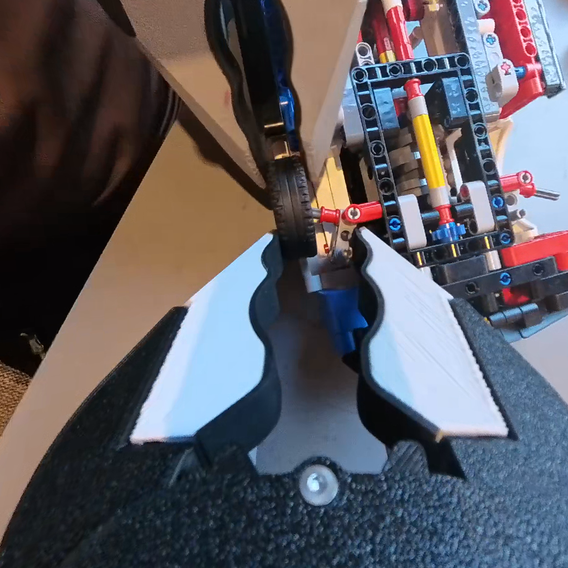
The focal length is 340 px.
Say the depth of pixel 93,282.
0.179 m
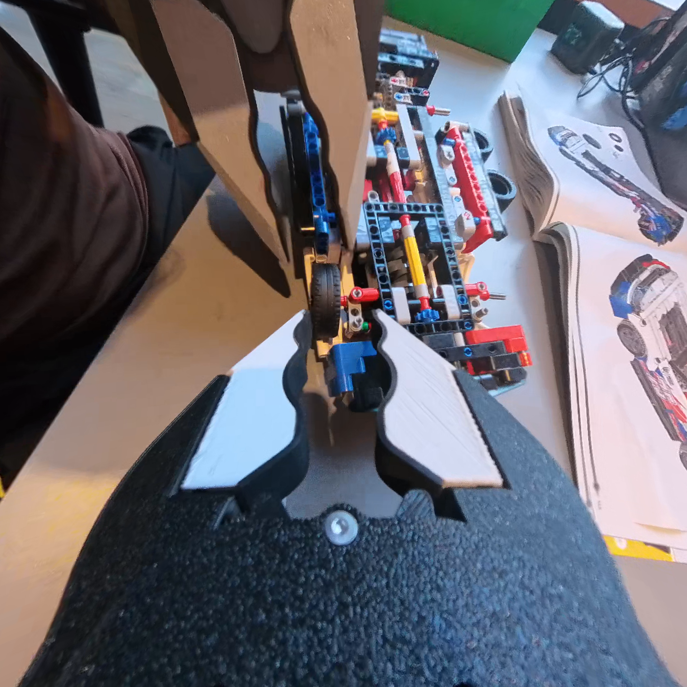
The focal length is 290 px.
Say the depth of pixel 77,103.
0.437 m
